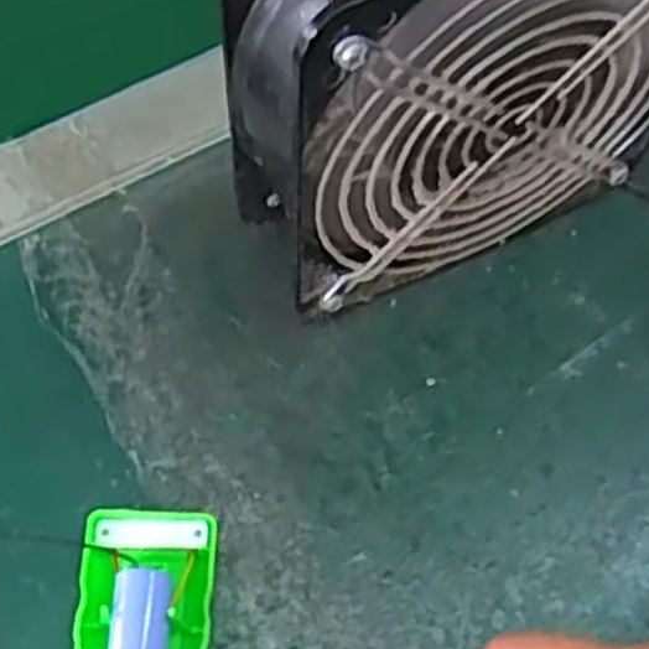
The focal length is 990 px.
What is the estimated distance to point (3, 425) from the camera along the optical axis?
34.9 cm

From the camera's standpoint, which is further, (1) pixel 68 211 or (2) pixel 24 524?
(1) pixel 68 211

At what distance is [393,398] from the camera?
0.357m

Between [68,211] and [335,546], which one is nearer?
[335,546]

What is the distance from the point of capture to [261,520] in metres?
0.333

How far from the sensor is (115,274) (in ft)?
1.239

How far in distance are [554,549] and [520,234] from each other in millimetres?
124

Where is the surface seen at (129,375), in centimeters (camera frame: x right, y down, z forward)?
(-7.1, 1.9, 35.7)

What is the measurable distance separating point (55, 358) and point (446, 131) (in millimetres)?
163

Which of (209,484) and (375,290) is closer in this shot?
(209,484)

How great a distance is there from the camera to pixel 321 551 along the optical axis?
1.080ft

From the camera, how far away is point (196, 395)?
1.160 feet

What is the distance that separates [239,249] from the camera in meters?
0.381

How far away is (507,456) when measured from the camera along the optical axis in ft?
1.140

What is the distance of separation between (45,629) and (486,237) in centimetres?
21.1

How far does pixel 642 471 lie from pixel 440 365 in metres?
0.079

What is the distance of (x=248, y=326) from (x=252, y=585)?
0.317 ft

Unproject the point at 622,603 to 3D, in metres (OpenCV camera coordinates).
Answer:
(0.098, 0.093, 0.324)

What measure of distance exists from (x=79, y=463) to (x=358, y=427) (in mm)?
99

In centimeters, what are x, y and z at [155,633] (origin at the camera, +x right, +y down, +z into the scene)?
(-5.0, 9.2, 28.6)

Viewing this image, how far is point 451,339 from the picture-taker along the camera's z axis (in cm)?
36.8
